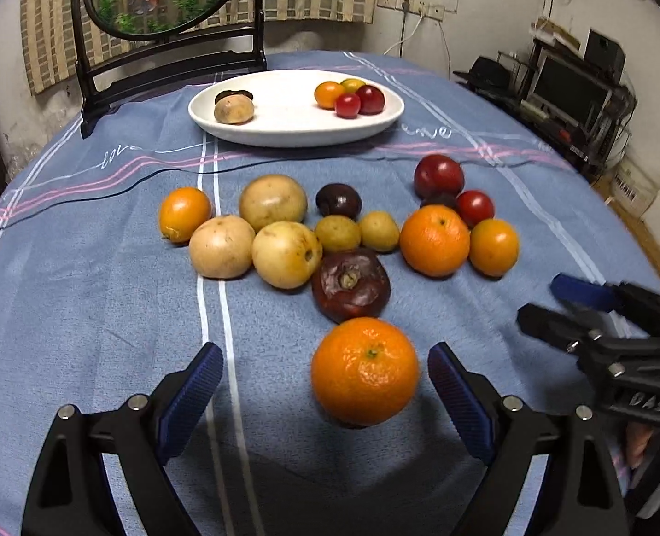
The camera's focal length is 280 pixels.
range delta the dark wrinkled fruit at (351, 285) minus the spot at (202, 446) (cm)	4.4
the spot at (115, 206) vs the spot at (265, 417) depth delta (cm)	8.0
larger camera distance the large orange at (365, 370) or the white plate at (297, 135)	white plate
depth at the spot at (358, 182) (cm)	23.0
